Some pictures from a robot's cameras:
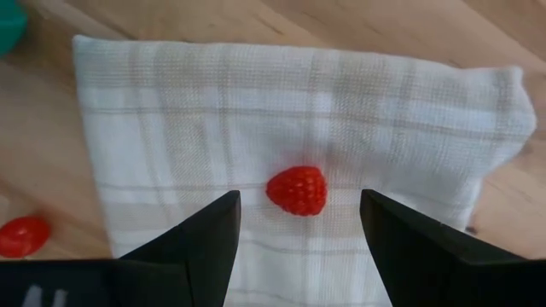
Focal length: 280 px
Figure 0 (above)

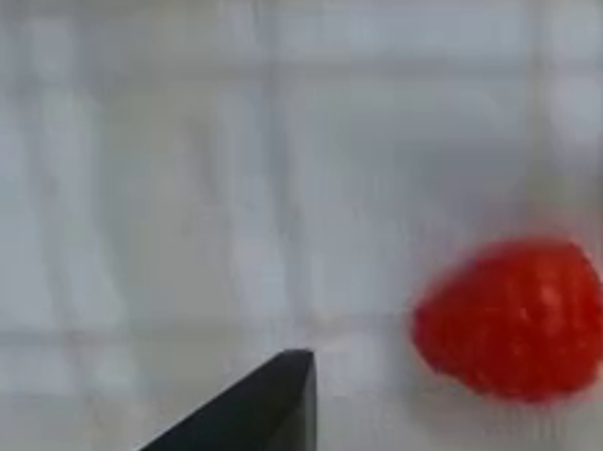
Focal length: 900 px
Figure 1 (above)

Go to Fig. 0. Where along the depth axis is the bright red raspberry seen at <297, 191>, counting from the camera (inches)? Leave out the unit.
4.9
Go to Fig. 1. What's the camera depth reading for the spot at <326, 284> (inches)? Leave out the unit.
5.4
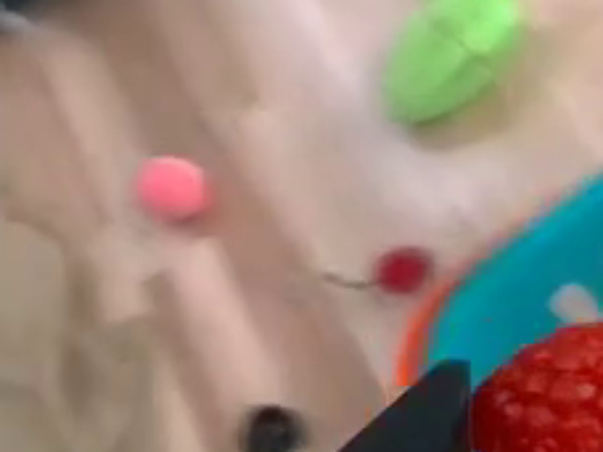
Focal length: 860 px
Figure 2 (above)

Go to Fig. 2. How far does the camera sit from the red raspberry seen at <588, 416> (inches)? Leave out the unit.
3.5
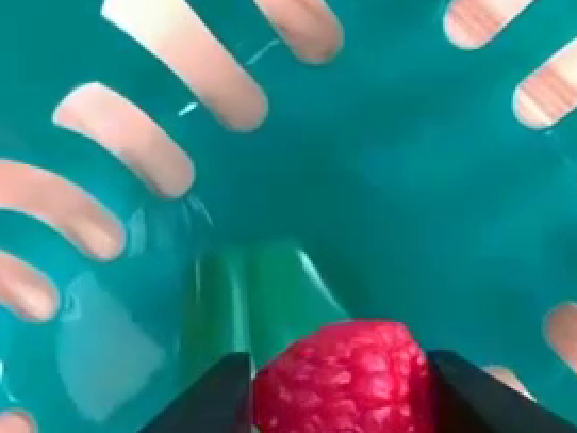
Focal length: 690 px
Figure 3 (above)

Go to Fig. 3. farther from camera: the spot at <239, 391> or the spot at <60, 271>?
spot at <60, 271>
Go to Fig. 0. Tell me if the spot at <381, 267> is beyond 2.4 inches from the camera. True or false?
true
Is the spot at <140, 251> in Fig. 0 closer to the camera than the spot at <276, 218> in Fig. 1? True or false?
true
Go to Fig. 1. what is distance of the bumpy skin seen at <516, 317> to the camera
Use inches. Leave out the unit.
4.7
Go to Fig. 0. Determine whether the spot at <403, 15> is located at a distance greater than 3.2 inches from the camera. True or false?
true
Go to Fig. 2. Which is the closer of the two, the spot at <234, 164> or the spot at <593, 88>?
spot at <593, 88>
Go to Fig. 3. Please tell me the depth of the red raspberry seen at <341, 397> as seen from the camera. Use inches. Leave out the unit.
3.7
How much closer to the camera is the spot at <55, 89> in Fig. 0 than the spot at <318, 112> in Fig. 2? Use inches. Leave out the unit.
11.6
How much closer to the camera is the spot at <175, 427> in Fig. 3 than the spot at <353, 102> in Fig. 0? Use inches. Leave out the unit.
1.6
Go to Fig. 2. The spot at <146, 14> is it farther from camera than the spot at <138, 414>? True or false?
true
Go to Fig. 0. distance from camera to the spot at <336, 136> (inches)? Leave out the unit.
4.8
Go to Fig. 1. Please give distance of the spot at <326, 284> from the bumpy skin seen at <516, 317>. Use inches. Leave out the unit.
1.2
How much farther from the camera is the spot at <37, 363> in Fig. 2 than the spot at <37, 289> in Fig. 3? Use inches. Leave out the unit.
9.7
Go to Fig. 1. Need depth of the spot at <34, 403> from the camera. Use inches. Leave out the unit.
6.0
